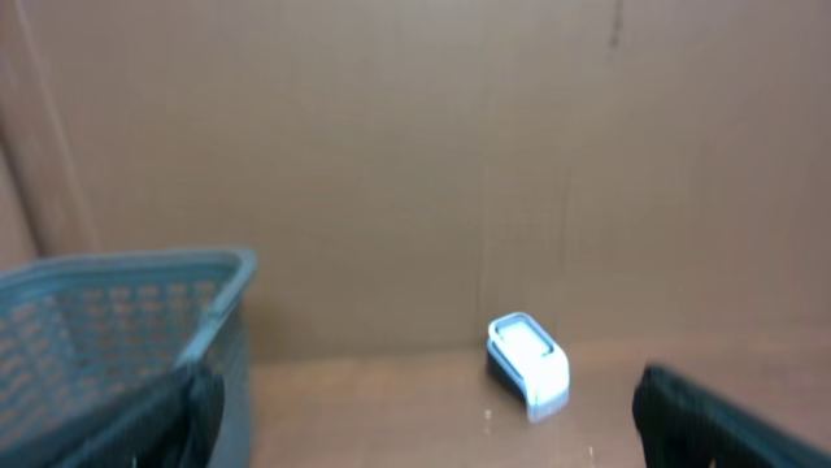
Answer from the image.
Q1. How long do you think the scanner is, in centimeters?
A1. 16.5 cm

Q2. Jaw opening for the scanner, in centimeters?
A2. 10.6 cm

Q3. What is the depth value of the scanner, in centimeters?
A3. 62.7 cm

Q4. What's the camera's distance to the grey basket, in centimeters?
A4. 53.1 cm

